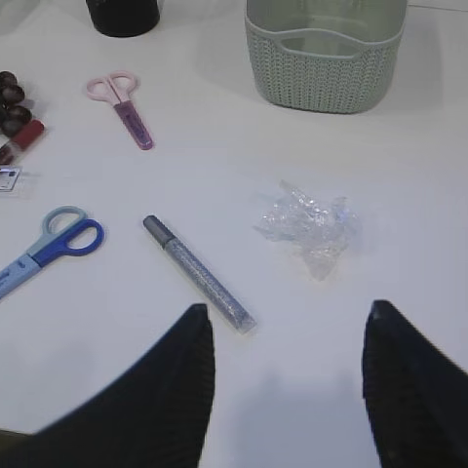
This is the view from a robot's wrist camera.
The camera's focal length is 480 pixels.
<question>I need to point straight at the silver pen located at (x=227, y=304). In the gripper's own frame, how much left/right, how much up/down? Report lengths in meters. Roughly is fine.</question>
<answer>Move the gripper 0.04m left and 0.13m down.</answer>
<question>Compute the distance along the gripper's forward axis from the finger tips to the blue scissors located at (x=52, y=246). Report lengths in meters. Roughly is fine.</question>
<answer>I'd say 0.24m.</answer>
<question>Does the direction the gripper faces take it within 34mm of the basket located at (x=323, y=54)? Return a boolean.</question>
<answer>False</answer>
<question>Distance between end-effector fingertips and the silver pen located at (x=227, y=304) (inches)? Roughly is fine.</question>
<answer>9in.</answer>
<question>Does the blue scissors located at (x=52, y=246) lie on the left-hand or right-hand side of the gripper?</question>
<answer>The blue scissors located at (x=52, y=246)? left.</answer>
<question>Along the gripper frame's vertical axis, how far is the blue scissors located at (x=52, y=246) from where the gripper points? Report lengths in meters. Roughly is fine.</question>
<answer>Move the gripper 0.11m down.</answer>
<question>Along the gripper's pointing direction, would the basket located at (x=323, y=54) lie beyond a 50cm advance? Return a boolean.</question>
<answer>False</answer>
